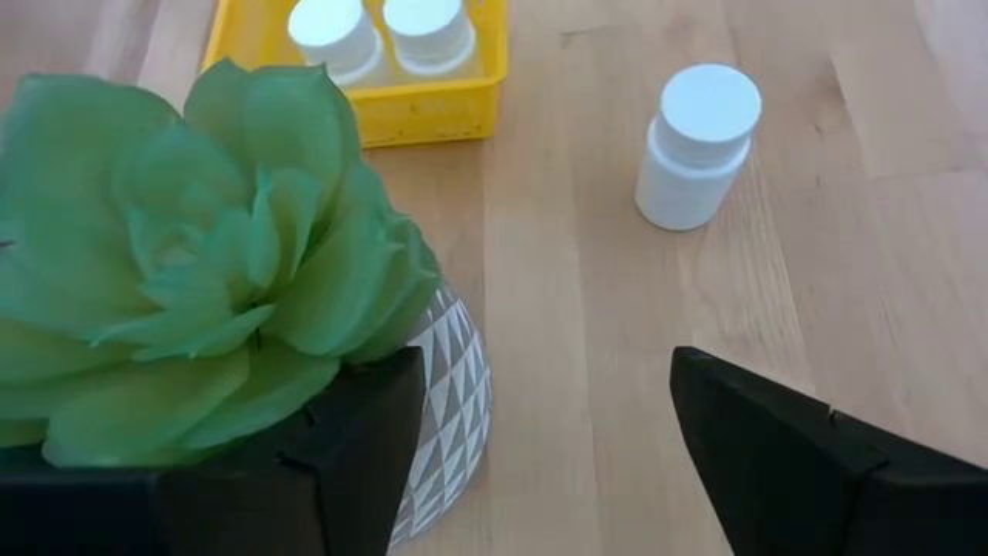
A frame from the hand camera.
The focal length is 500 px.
Would the gripper need to travel left to come in line with the bottle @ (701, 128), which stays still?

No

Seen from the wrist camera, is moving the bottle toward the bright yellow shallow plastic basket @ (423, 113) a move to the right or to the left?

Left

